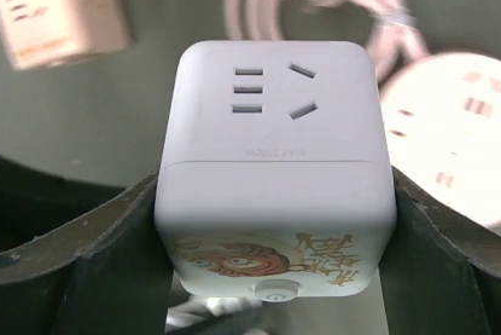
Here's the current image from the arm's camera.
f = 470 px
<question>Which side of the plug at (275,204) needs a block so the cube at (58,15) can't slide sideways into it, right or left, from the camera's view?</question>
<answer>Left</answer>
<question>Suppose a detector swapped the horizontal pixel positions of the cube at (58,15) and the plug, with x growing rightward. Would the x-value it gives the cube at (58,15) be too small or too large?</question>
<answer>Too large</answer>
<question>If a function returns true when its first argument is farther from the camera, does `check(the plug, the cube at (58,15))` return true?</question>
<answer>No</answer>
<question>Reading the picture downward from its upper edge, which comes last, the plug or the cube at (58,15)?</question>
<answer>The plug</answer>
<question>If a torch held at the camera lights two identical objects, which ends up lit more strongly, the cube at (58,15) or the plug?</question>
<answer>The plug</answer>
<question>With y growing downward, would a filter keeping objects whose y is greater than the y of the plug keep the cube at (58,15)?</question>
<answer>No</answer>
